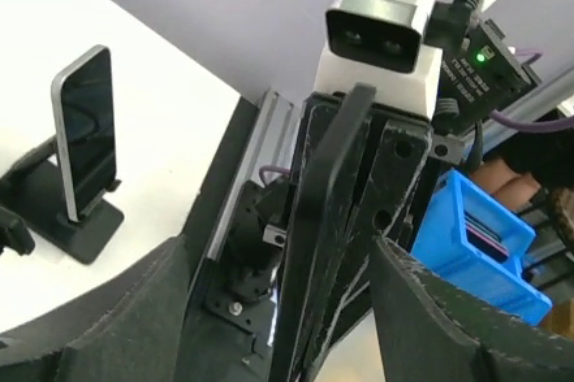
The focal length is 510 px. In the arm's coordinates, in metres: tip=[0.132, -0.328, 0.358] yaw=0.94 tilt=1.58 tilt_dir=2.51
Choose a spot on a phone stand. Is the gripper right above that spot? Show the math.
Phone stand: pixel (30, 190)
Where the gripper would land: (278, 247)
Offset right in the picture ≈ -0.046 m
Offset up in the picture ≈ 0.220 m
Picture right, in the arm's axes = (cos(yaw), sin(yaw)) = (cos(0.94), sin(0.94)) = (0.590, 0.808)
Picture up, in the arm's axes = (-sin(yaw), cos(yaw)) = (-0.808, 0.590)
Move = offset right · picture right + offset up · picture up = -0.046 · (0.590, 0.808) + 0.220 · (-0.808, 0.590) = (-0.205, 0.093) m
Goal = tip + move = (0.132, -0.328) + (-0.205, 0.093) = (-0.073, -0.235) m
Length of the move = √((-0.205)² + 0.093²) = 0.225 m
Lined up (within 0.02 m)? 0.225 ≥ 0.02, so no
